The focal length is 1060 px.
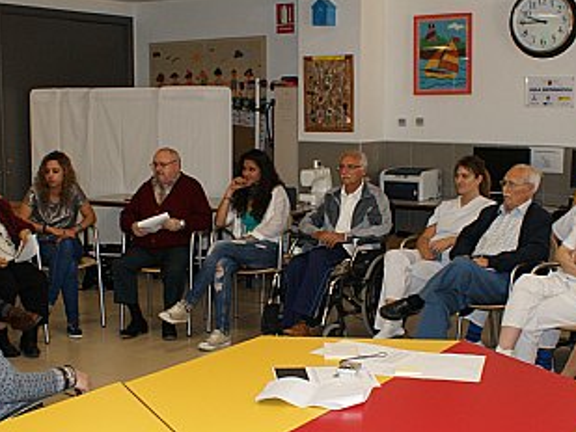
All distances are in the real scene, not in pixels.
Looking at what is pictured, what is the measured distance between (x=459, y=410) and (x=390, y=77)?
5.93 m

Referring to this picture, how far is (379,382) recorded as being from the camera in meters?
3.25

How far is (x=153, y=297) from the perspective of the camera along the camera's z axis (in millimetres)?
8170

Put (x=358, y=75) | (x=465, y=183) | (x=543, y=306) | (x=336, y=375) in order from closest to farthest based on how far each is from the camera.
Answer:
1. (x=336, y=375)
2. (x=543, y=306)
3. (x=465, y=183)
4. (x=358, y=75)

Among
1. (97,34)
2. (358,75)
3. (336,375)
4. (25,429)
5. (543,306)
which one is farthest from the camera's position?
(97,34)

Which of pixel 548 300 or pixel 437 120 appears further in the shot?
pixel 437 120

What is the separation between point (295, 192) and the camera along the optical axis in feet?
26.9

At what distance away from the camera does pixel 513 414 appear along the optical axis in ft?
9.68

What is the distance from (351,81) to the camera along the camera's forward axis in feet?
27.3

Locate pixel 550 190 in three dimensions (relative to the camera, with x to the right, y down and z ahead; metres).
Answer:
(2.00, -0.19, 8.06)

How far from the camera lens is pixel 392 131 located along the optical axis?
343 inches

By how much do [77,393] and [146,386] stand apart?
15.1 inches

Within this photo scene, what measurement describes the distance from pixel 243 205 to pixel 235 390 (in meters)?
3.89

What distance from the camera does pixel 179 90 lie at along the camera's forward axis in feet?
27.8

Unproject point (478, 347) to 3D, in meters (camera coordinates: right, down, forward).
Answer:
(0.67, 0.46, 3.71)

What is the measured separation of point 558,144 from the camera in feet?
26.3

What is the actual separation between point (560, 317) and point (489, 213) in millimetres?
1027

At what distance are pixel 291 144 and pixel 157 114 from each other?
1.17 meters

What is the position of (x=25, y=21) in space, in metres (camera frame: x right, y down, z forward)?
(-2.28, -1.69, 9.17)

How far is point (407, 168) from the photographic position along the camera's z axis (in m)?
8.34

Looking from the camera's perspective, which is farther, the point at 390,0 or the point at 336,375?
the point at 390,0

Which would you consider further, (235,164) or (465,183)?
(235,164)

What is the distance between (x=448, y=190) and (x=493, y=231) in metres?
2.48
